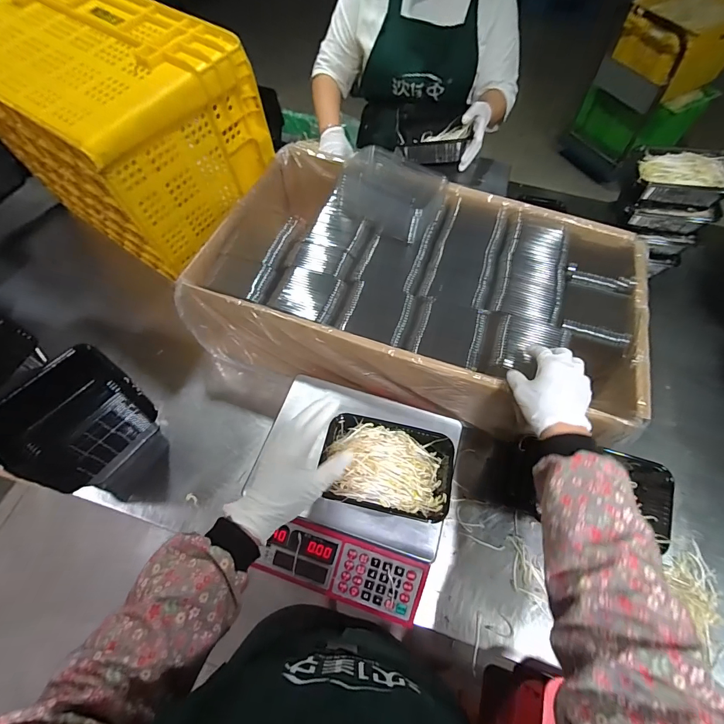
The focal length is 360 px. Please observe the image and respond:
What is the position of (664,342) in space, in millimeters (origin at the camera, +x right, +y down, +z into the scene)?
(738, -45, 877)

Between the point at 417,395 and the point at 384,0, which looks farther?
the point at 384,0

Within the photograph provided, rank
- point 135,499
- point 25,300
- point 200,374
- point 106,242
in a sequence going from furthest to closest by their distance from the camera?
1. point 106,242
2. point 25,300
3. point 200,374
4. point 135,499

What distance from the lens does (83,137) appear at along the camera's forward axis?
21.53 inches

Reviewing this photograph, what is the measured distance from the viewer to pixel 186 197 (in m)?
0.72

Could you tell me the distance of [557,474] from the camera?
367mm

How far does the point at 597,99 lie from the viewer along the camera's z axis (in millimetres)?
2170

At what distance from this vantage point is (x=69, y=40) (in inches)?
26.48

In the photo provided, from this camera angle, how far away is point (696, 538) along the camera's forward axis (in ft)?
1.98

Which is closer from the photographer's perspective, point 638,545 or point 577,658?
point 577,658

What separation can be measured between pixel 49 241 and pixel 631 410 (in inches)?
51.83

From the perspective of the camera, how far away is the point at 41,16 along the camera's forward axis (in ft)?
2.34

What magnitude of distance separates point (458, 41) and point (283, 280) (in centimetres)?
77.7

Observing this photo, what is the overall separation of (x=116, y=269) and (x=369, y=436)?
78.1 centimetres

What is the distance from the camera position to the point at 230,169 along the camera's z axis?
30.05 inches

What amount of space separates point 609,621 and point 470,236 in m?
0.70

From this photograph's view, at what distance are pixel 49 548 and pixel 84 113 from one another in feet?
5.18

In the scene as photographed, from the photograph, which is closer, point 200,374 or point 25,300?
point 200,374

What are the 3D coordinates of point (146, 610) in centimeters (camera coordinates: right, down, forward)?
(-19.4, 22.4, 32.3)

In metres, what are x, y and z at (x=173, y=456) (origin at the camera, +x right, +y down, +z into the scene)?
(-0.346, 0.175, 0.671)

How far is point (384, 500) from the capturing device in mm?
472

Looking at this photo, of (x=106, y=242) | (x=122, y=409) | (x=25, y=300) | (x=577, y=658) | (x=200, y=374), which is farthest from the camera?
(x=106, y=242)

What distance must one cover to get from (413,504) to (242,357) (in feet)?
1.45
